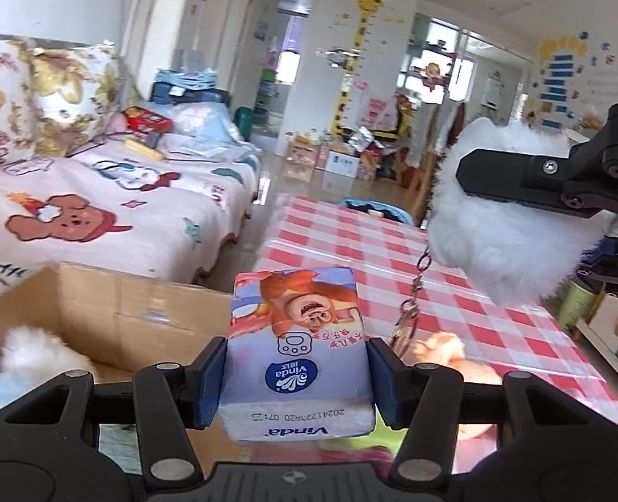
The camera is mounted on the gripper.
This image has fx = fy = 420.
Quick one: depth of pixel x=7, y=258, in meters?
Roughly 0.57 meters from the viewpoint.
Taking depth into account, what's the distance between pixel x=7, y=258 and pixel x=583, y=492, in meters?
The distance is about 0.76 meters.
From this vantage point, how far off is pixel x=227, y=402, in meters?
I'd say 0.12 meters.
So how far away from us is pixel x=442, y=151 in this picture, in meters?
Estimated at 2.16 meters.
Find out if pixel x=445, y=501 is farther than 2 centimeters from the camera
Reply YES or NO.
YES
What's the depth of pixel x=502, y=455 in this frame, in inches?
2 inches.
